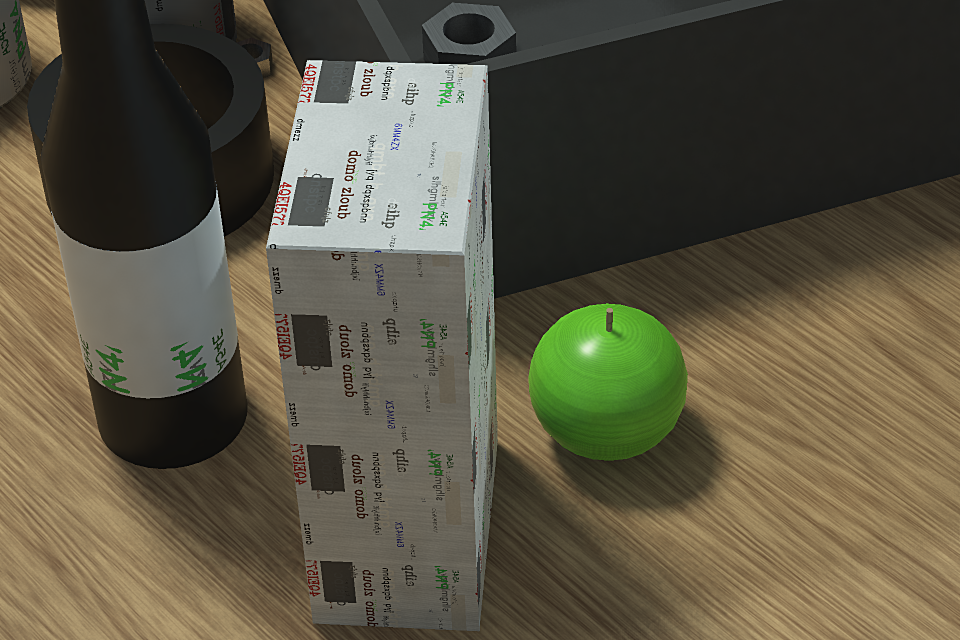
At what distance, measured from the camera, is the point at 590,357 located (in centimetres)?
81.6

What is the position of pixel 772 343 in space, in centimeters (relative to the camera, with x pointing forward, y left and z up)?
(89.5, -12.0, -1.0)

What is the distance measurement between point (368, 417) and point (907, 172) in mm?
341

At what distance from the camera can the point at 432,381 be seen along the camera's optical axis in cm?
70.3

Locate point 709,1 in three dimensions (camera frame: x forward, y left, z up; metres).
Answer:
(1.059, -0.111, 0.154)

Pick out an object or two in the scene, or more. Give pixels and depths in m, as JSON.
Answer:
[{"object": "nut", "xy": [467, 34], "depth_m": 1.032}]

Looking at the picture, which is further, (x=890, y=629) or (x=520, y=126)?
(x=520, y=126)

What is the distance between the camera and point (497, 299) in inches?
36.12

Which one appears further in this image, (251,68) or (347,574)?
(251,68)

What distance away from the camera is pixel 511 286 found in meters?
0.917

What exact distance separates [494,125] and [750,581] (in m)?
0.202

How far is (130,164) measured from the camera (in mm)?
752

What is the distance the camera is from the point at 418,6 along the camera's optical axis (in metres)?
1.062

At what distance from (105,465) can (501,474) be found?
155mm

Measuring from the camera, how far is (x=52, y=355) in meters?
0.900

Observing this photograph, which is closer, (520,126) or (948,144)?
(520,126)

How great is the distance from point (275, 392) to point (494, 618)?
0.146m

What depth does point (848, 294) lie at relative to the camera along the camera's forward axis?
915 mm
